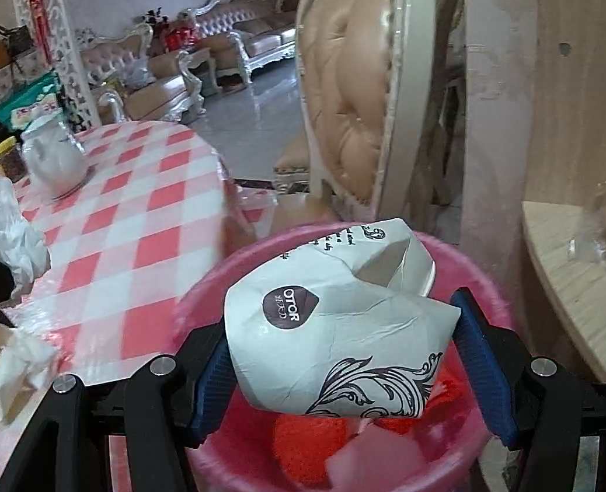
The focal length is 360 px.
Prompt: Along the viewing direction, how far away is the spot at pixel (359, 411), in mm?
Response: 90 millimetres.

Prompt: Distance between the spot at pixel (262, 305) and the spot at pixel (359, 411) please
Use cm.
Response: 3.9 centimetres.

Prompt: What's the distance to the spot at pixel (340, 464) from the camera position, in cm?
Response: 26.3 centimetres.

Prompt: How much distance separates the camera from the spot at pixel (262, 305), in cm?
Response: 9.7 centimetres.

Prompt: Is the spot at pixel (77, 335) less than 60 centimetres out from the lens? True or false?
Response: True.

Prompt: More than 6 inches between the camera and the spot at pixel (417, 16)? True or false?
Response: True.

